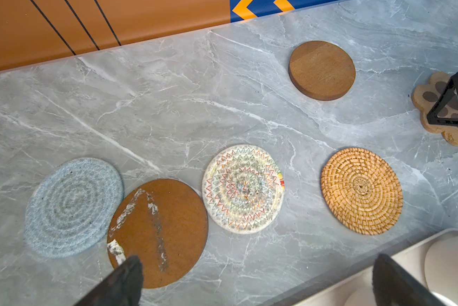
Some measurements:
closer to camera (the pale blue-grey woven round vs the wooden disc at (322, 70)): the pale blue-grey woven round
the wooden disc at (322, 70) width across: 4.2 in
the scuffed brown disc at (158, 229) compared to the rattan coaster at (359, 179), nearer: the scuffed brown disc
the pale blue-grey woven round at (76, 200) to the scuffed brown disc at (158, 229) straight line: 4.2 in
Distance (the rattan coaster at (359, 179), the wooden disc at (322, 70)): 6.7 in
the pale blue-grey woven round width: 3.9 in
